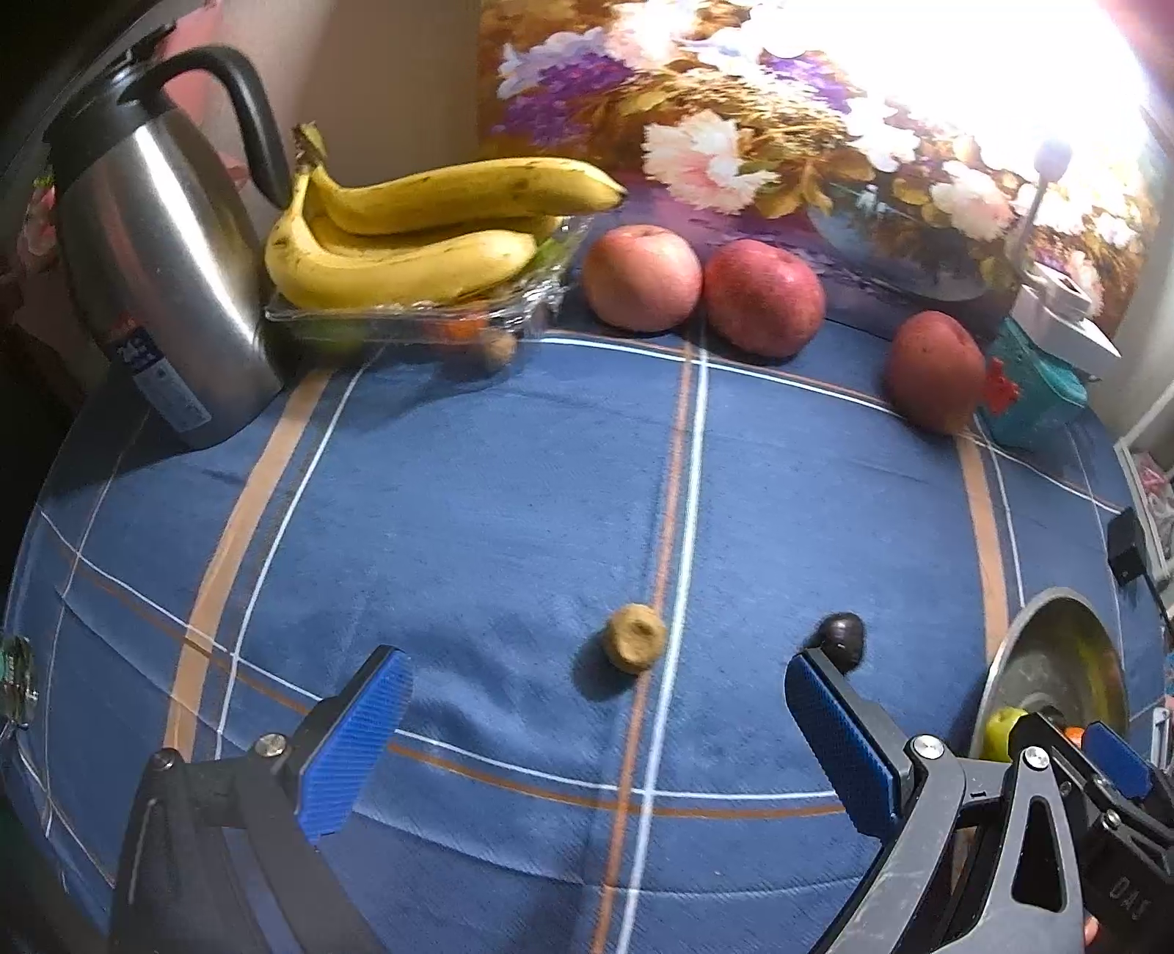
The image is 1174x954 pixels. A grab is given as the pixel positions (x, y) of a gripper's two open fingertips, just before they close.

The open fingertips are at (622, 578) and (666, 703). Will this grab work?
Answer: Yes

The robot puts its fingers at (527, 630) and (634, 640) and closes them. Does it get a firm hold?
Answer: No

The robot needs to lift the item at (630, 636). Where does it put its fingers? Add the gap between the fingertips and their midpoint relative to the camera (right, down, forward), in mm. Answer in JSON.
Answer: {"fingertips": [[580, 611], [678, 672]], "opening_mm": 47, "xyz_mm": [14, 51, 175]}

